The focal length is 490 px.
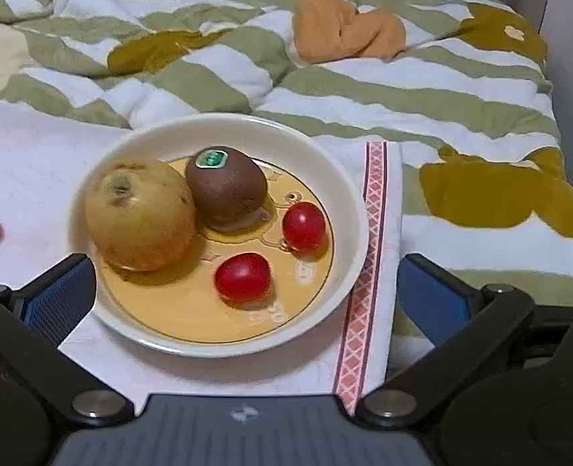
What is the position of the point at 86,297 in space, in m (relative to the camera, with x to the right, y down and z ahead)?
(-0.050, 0.018, 0.119)

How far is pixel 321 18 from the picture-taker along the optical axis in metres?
0.828

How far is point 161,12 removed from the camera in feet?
2.890

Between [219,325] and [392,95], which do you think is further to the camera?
[392,95]

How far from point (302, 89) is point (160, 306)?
56.1 cm

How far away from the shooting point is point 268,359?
293mm

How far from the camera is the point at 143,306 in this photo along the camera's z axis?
0.302m

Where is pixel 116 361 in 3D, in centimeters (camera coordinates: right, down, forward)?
(-10.0, 8.1, 28.2)

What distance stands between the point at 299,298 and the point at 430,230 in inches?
9.86

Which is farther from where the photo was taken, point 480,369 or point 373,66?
point 373,66

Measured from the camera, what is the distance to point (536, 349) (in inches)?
3.44

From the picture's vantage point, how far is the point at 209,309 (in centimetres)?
30.7

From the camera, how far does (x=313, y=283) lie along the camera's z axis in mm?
322

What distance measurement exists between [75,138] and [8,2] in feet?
2.371

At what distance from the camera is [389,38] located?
0.841 metres

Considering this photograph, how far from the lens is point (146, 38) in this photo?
79.9 cm

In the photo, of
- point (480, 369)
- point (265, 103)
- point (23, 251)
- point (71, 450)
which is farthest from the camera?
point (265, 103)

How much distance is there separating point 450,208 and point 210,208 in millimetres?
304

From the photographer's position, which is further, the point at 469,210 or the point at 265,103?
the point at 265,103

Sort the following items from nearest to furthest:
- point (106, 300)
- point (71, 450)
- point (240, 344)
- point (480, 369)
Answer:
1. point (71, 450)
2. point (480, 369)
3. point (240, 344)
4. point (106, 300)

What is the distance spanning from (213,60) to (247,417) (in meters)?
0.721

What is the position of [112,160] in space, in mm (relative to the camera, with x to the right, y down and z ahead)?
(-127, -51, 344)

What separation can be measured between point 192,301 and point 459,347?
0.249 m
